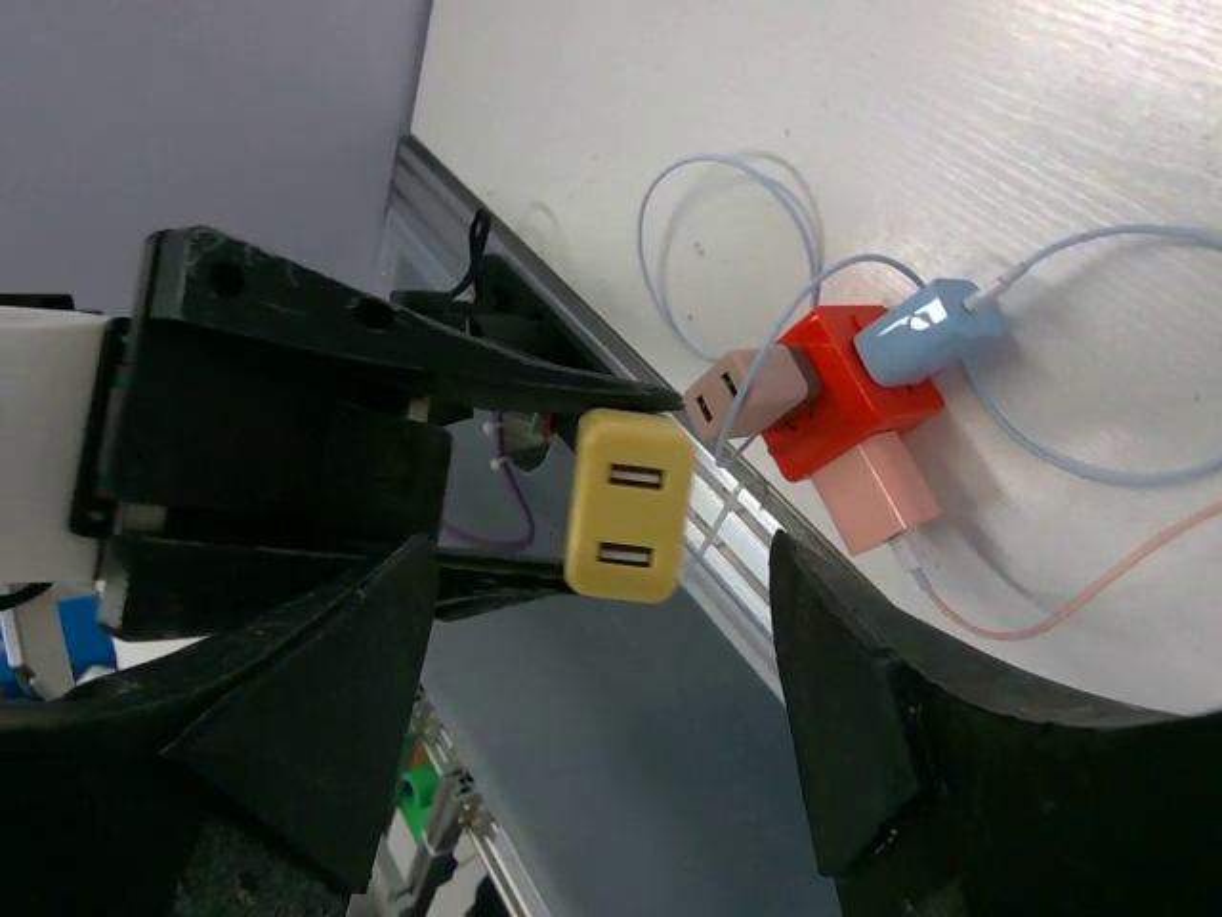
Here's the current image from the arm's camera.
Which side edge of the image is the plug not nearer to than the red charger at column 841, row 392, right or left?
Right.
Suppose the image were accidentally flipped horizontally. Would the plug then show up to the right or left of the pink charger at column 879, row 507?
Right.
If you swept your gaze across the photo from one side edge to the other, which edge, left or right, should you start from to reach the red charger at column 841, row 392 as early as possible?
Right.
